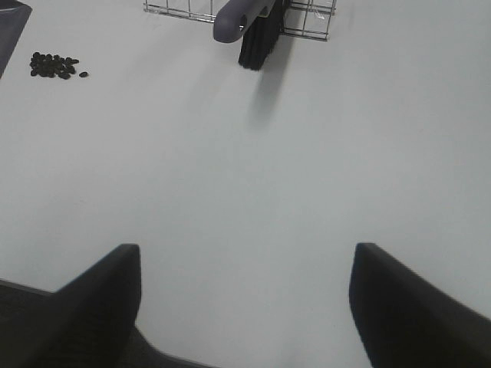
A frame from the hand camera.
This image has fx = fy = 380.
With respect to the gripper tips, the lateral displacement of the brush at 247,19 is 0.008 m to the right.
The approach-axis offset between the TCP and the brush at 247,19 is 0.316 m.
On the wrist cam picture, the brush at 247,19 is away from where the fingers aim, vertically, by 0.076 m up.
